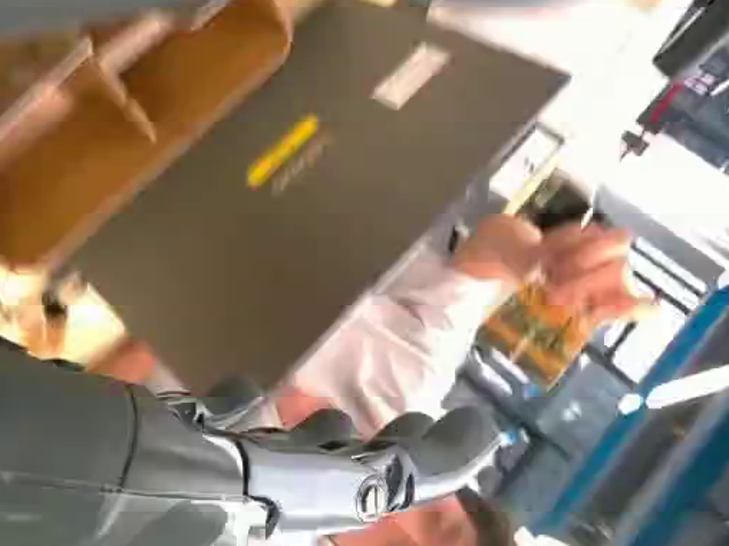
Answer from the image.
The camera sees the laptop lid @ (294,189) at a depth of 45.7 centimetres.
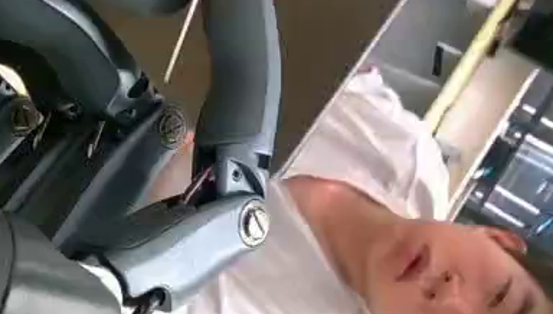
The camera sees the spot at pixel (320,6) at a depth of 37.1 centimetres.
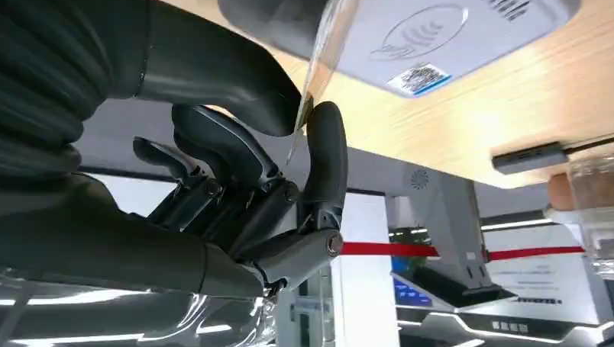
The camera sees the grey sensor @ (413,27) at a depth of 13.4 centimetres.
